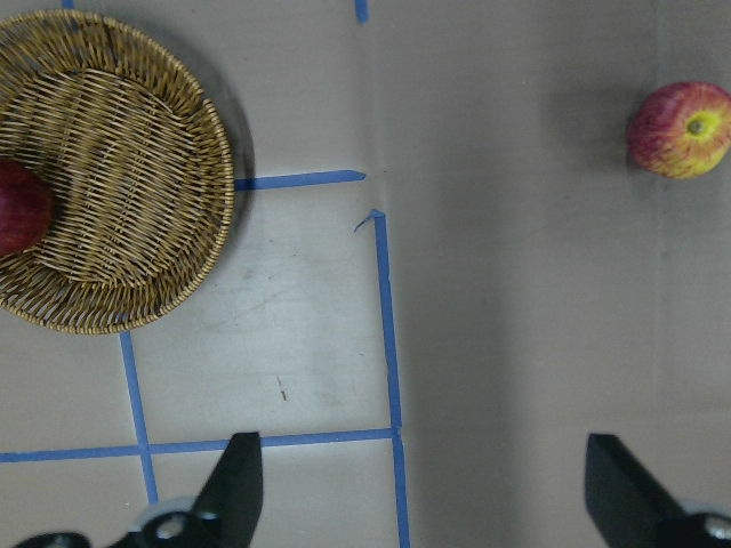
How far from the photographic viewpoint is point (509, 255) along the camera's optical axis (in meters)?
0.46

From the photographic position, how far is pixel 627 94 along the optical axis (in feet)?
1.42

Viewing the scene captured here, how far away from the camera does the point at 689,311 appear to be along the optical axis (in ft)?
1.52

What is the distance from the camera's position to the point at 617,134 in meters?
0.44

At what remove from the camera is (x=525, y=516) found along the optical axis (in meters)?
0.50

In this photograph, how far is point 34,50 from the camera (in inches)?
16.14

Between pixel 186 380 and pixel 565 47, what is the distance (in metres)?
0.43

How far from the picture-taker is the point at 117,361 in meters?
0.48

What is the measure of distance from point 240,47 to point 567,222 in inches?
12.14

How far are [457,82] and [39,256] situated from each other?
1.257ft

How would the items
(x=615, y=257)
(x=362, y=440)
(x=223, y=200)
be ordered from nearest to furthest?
(x=223, y=200), (x=615, y=257), (x=362, y=440)

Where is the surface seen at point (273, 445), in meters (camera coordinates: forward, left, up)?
(0.488, 0.090, -0.160)

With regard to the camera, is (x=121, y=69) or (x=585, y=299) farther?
(x=585, y=299)

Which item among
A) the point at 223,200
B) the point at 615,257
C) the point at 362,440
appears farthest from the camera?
the point at 362,440

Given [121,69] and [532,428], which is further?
[532,428]

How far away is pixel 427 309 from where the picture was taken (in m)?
0.47

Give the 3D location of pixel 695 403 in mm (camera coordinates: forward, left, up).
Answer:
(478, -295, -119)

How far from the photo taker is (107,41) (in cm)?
40.4

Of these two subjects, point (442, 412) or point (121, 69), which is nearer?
point (121, 69)

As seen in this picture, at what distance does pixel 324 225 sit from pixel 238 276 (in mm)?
89

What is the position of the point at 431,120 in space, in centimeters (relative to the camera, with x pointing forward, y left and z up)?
(43.8, -5.0, 12.7)

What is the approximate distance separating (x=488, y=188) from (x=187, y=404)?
330 millimetres

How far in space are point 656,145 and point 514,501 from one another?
33.6 centimetres
